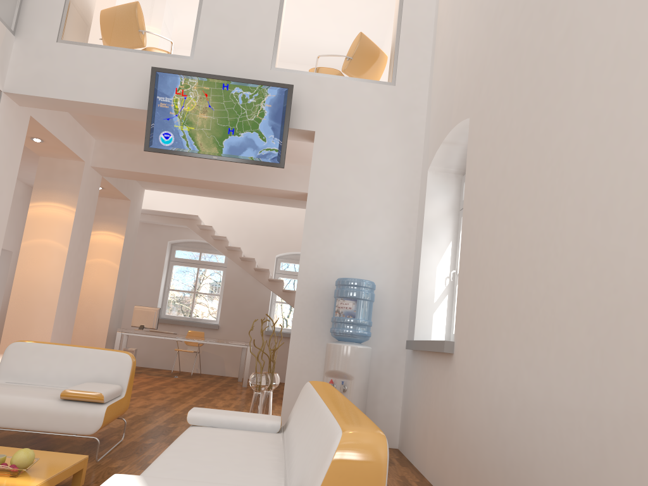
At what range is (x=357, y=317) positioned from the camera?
4.99m

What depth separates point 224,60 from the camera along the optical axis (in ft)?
19.0

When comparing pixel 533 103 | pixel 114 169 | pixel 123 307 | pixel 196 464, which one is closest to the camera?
pixel 196 464

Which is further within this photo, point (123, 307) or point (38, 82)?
point (123, 307)

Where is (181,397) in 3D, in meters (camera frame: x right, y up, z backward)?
(-1.83, -1.98, -7.19)

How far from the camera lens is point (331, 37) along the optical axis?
5924mm

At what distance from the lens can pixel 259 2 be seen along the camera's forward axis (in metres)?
5.92

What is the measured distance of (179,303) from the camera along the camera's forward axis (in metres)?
13.7

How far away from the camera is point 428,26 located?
598 centimetres

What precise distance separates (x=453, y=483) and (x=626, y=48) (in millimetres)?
2630

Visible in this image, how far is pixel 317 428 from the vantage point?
2.01m

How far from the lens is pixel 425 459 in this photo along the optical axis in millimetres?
4196

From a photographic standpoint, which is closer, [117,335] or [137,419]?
[137,419]

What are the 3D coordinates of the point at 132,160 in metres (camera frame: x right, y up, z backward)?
(-2.75, 1.19, -8.07)

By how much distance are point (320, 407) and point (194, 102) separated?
4034mm

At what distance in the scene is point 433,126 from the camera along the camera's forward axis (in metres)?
5.39

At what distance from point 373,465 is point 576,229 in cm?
132

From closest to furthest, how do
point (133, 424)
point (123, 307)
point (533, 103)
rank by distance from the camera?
point (533, 103)
point (133, 424)
point (123, 307)

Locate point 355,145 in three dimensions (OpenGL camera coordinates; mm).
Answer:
(319, 996, -5714)

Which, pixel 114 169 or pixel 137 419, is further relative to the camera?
pixel 114 169

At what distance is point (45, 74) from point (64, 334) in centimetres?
376

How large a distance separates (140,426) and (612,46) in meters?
4.52

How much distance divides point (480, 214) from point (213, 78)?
3155 mm
